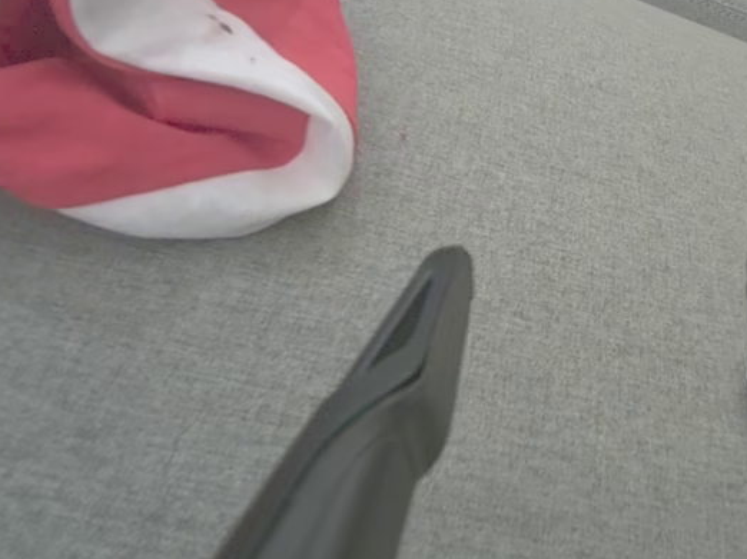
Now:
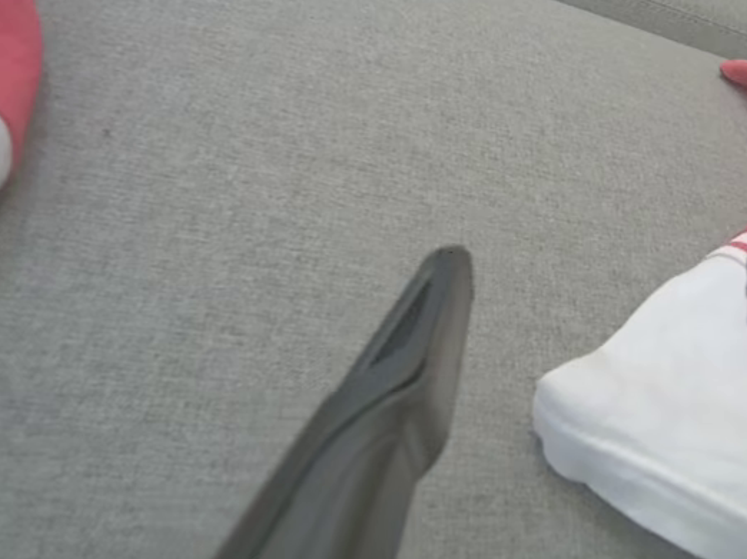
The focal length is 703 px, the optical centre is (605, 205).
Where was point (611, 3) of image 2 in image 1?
out of view
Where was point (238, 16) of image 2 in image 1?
[483, 38]
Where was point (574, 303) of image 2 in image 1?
out of view
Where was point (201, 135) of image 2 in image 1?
[473, 143]
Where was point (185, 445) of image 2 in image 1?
[497, 410]
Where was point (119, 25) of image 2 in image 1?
[395, 42]
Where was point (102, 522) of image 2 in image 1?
[442, 468]
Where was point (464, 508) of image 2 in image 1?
[719, 493]
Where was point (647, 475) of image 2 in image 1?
out of view
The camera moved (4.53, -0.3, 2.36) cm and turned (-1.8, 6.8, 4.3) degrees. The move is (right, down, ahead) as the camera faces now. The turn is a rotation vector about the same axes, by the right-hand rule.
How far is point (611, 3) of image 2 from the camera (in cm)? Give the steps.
Match in image 1: out of view, so can't triangulate
Depth by eye ≈ 57.4 cm
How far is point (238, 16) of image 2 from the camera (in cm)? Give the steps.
Match in image 1: (483, 38)
Lens distortion: small
Without the rotation = (483, 38) rotated by (1.8, -6.8, -4.3) degrees = (380, 22)
Shift in x = 380 − 238 = 142 px
Pixels from centre = 380 − 605 = -225 px
Depth = (focal length × move right − pixels from centre × move ahead) / shift = (703 × 4.53 − (-225) × 2.36) / 142 = (3184.59 − (-531)) / 142 = 3715.59 / 142 = 26.2 cm
